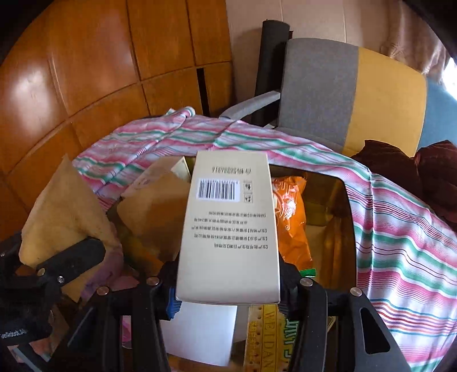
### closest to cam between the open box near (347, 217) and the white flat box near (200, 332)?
The white flat box is closer to the camera.

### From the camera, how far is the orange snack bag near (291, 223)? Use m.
That's 0.149 meters.

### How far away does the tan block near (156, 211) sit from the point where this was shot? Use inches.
About 5.6 inches from the camera.

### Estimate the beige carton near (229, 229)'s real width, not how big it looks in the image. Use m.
I'd put it at 0.049 meters.

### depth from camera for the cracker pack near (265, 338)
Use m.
Depth: 0.086 meters.

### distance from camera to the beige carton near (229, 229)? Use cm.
Depth: 8.9 centimeters.

